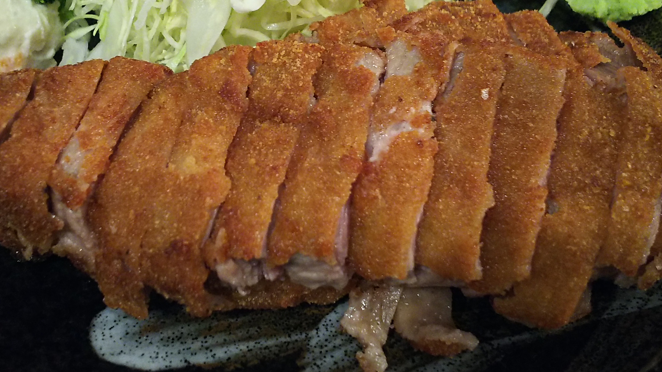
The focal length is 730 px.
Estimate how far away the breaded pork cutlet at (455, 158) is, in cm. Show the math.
Opposite edges: (451, 1), (471, 282)
True span ≈ 7.9 cm
Apparent span = √((471 − 451)² + (282 − 1)²) = 282 px
Depth = focal length × true span / apparent span = 730 × 7.9 / 282 = 20.5 cm
